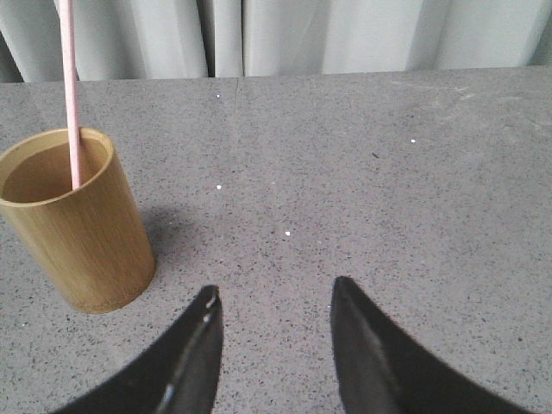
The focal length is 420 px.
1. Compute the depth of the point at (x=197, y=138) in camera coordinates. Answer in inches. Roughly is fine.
The point at (x=197, y=138) sits about 20 in away.
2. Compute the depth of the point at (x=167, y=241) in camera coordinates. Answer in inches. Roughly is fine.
The point at (x=167, y=241) sits about 16 in away.
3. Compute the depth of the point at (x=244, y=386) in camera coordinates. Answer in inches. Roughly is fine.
The point at (x=244, y=386) sits about 12 in away.
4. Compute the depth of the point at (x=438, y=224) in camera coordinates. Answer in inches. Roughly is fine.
The point at (x=438, y=224) sits about 16 in away.
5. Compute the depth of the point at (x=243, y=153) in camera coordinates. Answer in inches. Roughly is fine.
The point at (x=243, y=153) sits about 19 in away.
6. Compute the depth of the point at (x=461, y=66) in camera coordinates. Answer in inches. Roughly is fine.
The point at (x=461, y=66) sits about 26 in away.
